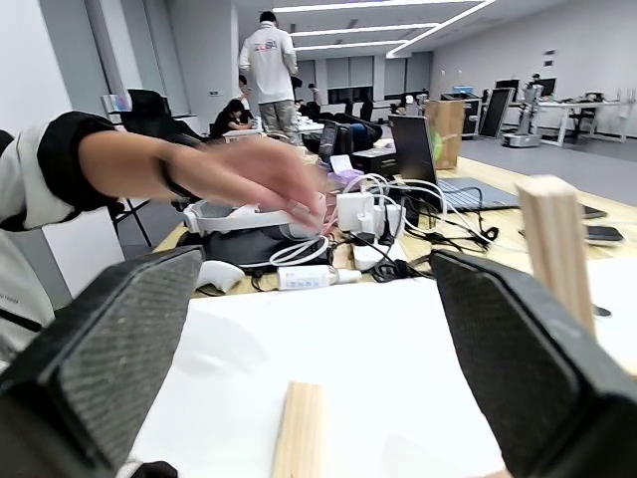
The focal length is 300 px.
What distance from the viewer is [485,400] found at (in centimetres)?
7.0

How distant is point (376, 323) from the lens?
1.363ft

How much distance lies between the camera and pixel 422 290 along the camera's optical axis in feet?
1.57

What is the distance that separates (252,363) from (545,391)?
356 mm

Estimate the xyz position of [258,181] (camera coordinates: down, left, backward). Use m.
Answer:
(-0.061, 0.054, -0.279)

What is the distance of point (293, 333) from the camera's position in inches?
16.16

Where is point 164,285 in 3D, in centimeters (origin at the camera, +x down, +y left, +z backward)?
(1.0, 3.8, -7.5)

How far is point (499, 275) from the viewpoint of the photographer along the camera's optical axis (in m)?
0.07

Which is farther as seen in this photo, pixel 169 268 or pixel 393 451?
pixel 393 451

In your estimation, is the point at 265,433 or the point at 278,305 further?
the point at 278,305

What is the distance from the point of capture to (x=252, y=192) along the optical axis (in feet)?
0.89

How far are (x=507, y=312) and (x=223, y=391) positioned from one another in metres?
0.34

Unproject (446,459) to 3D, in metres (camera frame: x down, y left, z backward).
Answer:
(0.178, -0.109, -0.253)

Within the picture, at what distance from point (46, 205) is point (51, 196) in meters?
0.01

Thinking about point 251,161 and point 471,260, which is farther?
point 251,161

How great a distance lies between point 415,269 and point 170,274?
1.558 ft

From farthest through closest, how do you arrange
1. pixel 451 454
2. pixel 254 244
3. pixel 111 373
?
pixel 254 244, pixel 451 454, pixel 111 373

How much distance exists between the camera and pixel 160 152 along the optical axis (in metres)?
0.30

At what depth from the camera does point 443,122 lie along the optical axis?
1.22m

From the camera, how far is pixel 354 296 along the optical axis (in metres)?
0.48

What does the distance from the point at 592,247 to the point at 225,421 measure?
0.70m

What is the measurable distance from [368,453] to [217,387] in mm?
174

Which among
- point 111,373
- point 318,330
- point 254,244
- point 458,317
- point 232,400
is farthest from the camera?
point 254,244
